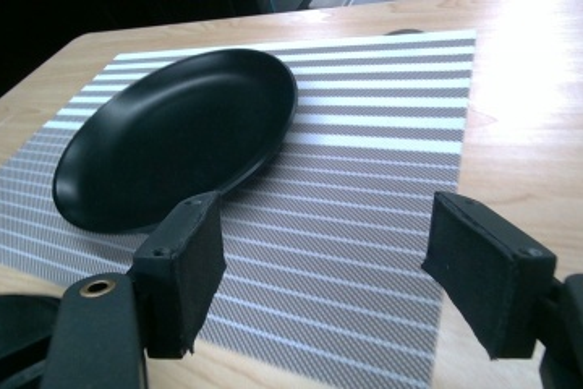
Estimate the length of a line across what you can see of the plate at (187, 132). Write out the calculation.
Actual size ≈ 20.5 cm
Opposite edges: (53, 196), (295, 83)
Size in pixels = √((295 - 53)² + (196 - 83)²) = 267 px
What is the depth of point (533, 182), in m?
0.20
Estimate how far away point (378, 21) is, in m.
0.35
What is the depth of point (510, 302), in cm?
7.1
